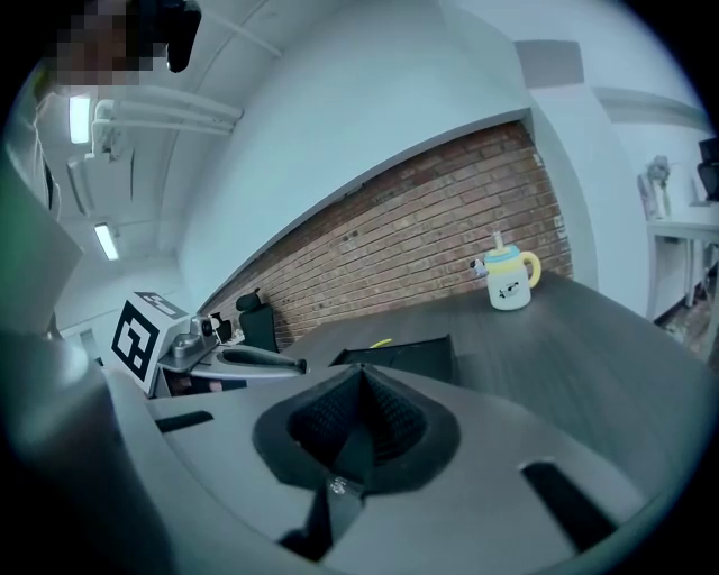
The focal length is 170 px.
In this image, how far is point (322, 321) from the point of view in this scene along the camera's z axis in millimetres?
1218

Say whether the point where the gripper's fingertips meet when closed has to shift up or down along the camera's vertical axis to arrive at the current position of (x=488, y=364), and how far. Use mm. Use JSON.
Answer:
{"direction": "down", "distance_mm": 94}

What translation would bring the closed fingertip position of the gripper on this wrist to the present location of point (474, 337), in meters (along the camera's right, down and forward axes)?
(0.273, 0.072, 0.244)

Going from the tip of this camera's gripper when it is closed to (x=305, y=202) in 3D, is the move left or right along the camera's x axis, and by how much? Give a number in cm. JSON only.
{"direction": "left", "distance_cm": 31.9}

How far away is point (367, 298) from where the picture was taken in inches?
39.58

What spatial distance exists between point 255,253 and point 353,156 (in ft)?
3.350

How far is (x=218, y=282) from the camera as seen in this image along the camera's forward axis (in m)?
1.688

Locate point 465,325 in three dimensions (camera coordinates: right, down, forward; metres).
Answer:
(0.283, 0.111, 0.416)

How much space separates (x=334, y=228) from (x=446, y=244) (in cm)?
63.6

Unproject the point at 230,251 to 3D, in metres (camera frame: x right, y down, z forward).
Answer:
(-1.260, -0.325, 1.377)

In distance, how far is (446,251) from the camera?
2.484 ft

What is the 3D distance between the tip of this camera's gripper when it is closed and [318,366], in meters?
0.466

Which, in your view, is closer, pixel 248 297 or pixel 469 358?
pixel 469 358

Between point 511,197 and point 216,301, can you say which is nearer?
point 511,197

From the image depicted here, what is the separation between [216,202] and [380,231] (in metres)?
1.780

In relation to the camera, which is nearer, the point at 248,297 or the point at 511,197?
the point at 511,197

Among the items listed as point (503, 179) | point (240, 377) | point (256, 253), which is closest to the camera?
point (240, 377)

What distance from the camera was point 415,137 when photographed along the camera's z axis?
22.43 inches

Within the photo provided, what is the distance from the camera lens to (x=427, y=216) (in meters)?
0.756

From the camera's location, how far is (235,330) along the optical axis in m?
2.083

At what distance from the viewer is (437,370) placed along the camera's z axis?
22.1cm

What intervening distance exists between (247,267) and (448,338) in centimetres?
181.5

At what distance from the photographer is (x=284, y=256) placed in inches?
48.42

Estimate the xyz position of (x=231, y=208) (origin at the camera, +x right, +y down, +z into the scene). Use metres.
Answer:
(-1.167, -0.686, 1.227)

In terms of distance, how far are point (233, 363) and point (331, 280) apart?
0.969 meters

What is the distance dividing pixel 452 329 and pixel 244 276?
1900mm

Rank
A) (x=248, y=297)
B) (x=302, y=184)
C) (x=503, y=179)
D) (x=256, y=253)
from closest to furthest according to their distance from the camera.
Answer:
1. (x=503, y=179)
2. (x=302, y=184)
3. (x=256, y=253)
4. (x=248, y=297)
